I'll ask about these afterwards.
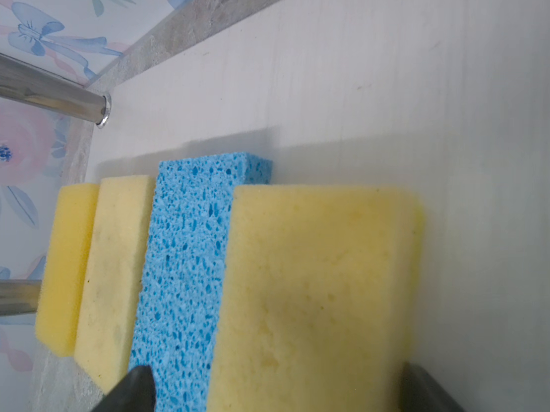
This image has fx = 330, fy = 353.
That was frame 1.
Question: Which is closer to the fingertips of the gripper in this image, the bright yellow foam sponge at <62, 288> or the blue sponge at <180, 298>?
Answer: blue sponge

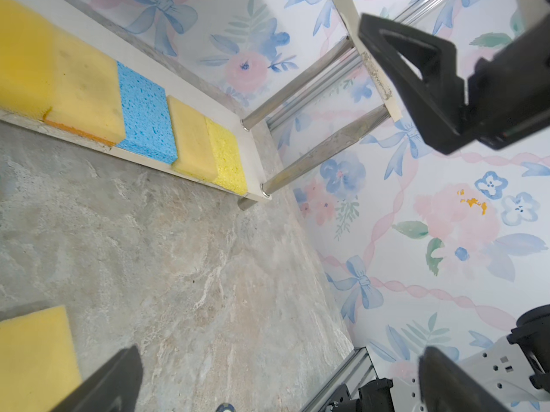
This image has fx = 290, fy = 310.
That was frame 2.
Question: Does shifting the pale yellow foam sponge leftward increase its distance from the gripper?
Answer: Yes

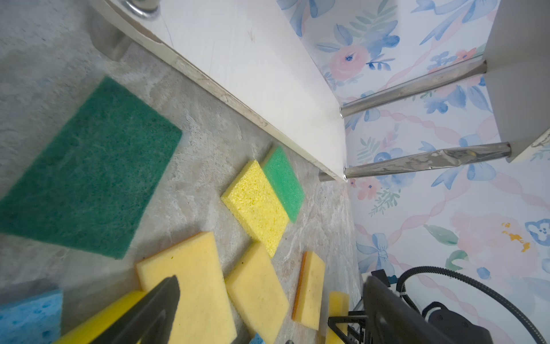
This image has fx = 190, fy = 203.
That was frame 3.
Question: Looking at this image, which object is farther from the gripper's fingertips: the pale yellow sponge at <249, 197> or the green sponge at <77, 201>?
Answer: pale yellow sponge

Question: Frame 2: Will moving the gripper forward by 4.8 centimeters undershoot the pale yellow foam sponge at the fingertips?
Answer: Yes

